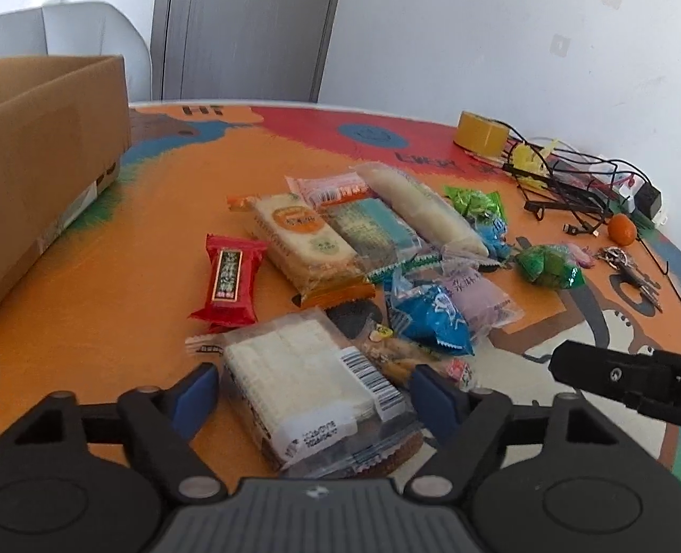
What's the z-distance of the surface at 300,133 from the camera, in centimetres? About 44.0 cm
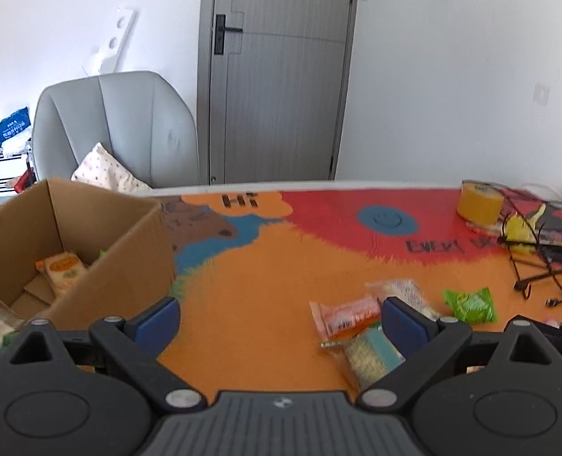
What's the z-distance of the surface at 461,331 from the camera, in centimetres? About 8.7 cm
